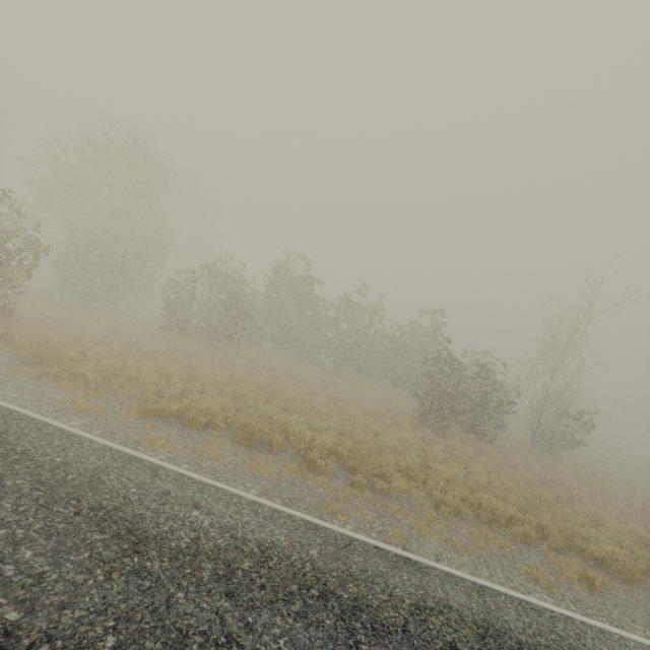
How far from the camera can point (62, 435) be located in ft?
19.4

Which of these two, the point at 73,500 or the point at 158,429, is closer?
the point at 73,500

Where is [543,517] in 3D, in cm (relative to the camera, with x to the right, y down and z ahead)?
(678, 596, 1006)

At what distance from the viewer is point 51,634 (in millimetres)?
2852

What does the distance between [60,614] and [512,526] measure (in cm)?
974

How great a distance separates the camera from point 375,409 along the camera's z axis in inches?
637

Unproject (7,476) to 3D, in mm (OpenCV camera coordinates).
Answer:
(-4349, 2080, 4453)

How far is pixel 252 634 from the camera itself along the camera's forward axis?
11.3 ft

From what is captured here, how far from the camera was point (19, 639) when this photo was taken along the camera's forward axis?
274 centimetres

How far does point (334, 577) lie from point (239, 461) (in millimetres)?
3522

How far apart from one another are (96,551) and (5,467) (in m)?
2.15

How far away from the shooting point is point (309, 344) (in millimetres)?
25016

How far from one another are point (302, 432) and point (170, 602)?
585 centimetres

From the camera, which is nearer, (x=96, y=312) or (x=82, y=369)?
(x=82, y=369)

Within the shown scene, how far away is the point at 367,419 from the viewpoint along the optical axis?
14336 millimetres

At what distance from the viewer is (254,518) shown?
17.6 feet

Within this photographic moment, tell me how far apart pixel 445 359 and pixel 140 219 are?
74.0ft

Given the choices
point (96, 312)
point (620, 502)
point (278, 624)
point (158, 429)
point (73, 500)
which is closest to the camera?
point (278, 624)

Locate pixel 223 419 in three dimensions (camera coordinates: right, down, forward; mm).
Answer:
(-2864, 2691, 9211)

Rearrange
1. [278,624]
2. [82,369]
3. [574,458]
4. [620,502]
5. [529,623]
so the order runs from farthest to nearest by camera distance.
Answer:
1. [574,458]
2. [620,502]
3. [82,369]
4. [529,623]
5. [278,624]

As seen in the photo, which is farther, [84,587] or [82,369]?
[82,369]

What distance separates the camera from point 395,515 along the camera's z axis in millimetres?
7383

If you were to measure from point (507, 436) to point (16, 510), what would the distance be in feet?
84.1
